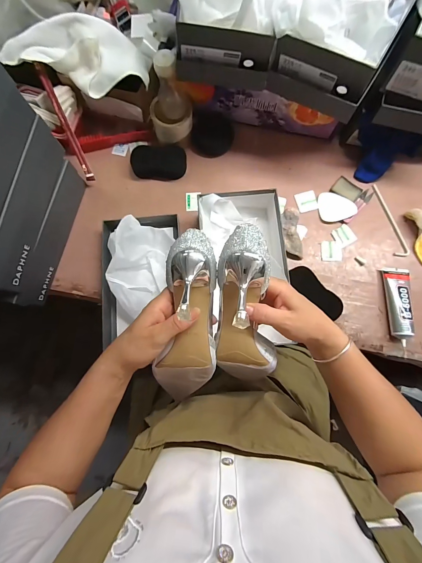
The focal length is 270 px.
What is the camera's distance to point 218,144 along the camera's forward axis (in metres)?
0.63

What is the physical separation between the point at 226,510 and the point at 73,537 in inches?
4.78

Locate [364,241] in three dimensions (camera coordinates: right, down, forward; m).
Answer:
(0.336, -0.087, 0.597)

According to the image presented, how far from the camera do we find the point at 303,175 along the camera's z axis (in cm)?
62.9

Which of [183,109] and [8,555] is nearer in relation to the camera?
[8,555]

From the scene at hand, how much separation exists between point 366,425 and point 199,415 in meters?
0.21

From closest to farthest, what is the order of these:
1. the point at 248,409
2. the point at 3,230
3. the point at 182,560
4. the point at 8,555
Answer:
1. the point at 182,560
2. the point at 8,555
3. the point at 248,409
4. the point at 3,230

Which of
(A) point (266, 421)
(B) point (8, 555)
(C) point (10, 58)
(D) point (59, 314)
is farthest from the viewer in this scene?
(D) point (59, 314)

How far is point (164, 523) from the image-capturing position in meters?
0.22

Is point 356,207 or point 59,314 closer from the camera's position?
point 356,207

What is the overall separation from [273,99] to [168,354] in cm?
54.9

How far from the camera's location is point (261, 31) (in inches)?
15.86

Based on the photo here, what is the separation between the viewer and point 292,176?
631 millimetres

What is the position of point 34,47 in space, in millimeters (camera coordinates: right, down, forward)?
(-351, -465, 515)

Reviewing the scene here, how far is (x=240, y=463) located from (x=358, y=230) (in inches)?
20.91

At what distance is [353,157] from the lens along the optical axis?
629 millimetres

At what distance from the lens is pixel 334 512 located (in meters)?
0.23

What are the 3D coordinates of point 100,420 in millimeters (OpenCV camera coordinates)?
(-139, 174, 335)

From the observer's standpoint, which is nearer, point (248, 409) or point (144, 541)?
point (144, 541)

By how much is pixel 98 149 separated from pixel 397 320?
2.436 feet

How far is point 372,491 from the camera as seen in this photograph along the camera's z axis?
0.805ft

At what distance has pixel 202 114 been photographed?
1.981ft

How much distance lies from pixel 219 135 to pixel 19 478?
2.280 ft
